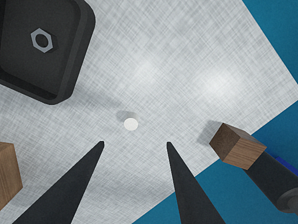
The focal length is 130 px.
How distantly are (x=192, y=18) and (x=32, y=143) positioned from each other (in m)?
0.356

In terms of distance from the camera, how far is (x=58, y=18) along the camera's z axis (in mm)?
179

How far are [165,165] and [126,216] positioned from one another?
194mm

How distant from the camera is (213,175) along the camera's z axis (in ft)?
3.763

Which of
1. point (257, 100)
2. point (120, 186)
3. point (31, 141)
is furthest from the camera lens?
point (120, 186)

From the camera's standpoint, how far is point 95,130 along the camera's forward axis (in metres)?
0.248

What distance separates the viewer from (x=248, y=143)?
20.3cm

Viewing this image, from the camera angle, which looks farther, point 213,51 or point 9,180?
point 9,180

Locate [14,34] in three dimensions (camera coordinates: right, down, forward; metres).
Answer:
(-0.190, -0.109, 0.185)

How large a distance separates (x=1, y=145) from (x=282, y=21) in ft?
4.156

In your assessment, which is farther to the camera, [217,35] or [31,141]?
[31,141]

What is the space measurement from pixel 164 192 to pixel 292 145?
1338 millimetres

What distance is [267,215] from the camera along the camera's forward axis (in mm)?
1369

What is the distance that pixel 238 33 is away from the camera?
0.192 meters

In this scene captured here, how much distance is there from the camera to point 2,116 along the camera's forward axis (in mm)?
234

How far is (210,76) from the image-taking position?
0.214 m

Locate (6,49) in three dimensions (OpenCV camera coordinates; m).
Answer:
(-0.210, -0.091, 0.192)
